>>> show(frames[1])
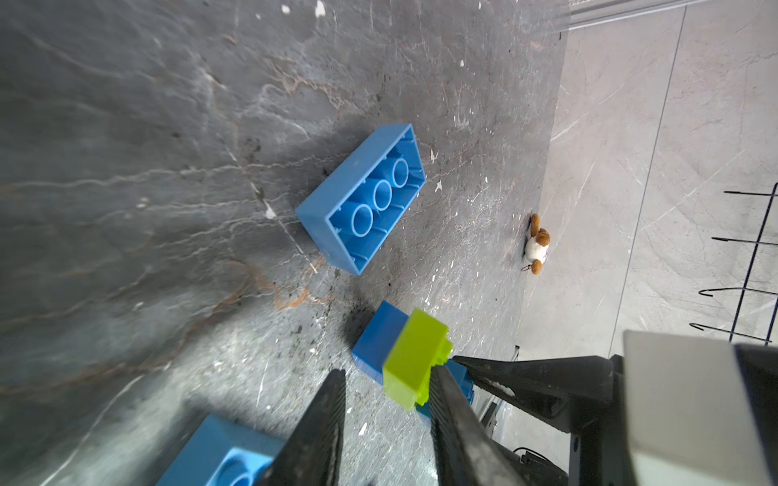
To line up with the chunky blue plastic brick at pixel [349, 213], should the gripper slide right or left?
left
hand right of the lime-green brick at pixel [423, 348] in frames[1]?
no
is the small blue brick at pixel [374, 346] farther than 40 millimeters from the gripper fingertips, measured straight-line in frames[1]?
yes
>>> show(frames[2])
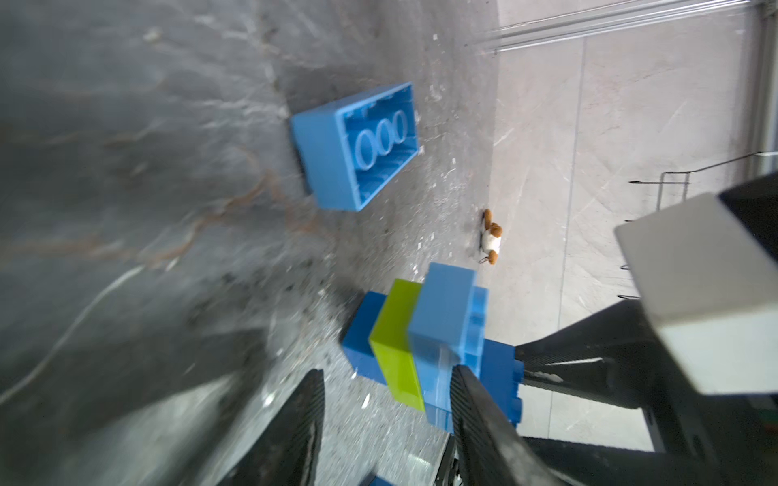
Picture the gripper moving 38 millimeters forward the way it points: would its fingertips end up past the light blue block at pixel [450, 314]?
yes
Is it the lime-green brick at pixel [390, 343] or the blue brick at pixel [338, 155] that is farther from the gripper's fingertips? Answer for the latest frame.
the blue brick
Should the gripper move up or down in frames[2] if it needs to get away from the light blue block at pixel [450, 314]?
down
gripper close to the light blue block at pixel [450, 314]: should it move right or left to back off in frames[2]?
left
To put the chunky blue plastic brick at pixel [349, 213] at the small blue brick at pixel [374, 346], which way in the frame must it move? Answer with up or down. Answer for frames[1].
down
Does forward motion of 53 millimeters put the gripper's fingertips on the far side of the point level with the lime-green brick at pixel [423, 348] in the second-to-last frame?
yes
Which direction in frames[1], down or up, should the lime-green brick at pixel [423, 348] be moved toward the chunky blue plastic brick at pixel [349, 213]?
up
